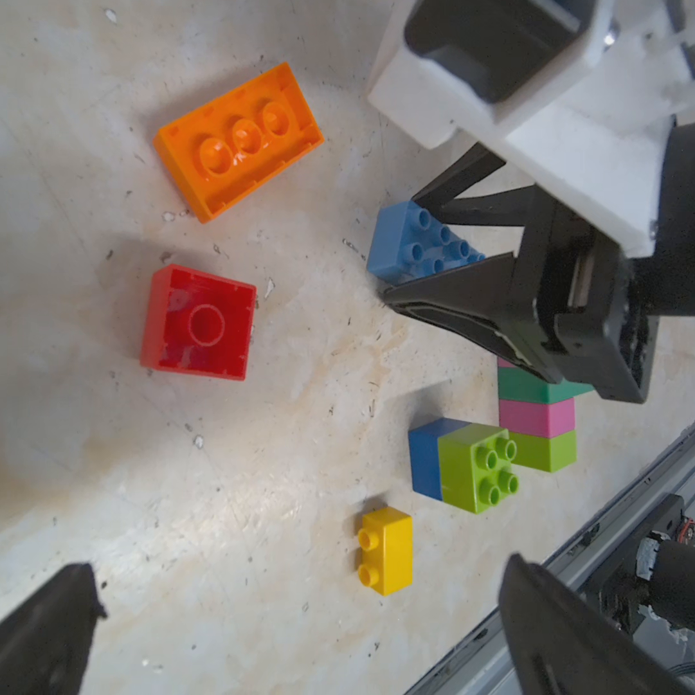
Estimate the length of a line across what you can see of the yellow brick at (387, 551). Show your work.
Physical span ≈ 2.4 cm
Edge pixels: (362, 551), (412, 551)
Apparent span = 412 - 362 = 50 px
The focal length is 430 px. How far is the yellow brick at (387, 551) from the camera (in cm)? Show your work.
Depth = focal length × physical span / apparent span = 430 × 2.4 / 50 = 20.6 cm
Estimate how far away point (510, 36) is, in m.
0.084
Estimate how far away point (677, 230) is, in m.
0.117
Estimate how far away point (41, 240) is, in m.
0.134
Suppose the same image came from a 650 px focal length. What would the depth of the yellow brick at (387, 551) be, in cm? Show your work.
Depth = focal length × physical span / apparent span = 650 × 2.4 / 50 = 31.2 cm
